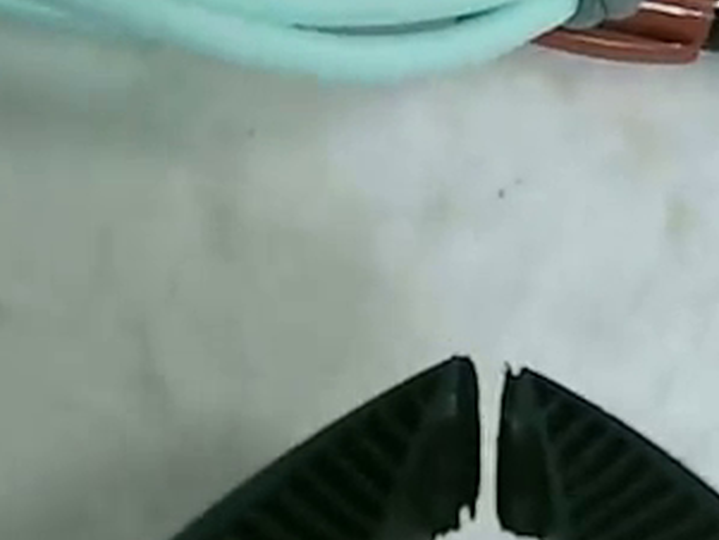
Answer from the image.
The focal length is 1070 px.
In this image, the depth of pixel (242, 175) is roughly 14.2 centimeters.
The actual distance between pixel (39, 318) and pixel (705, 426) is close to 8.8 centimeters.
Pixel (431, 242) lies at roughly 14.4 centimeters from the camera.
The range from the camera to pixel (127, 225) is 13.9 centimeters.
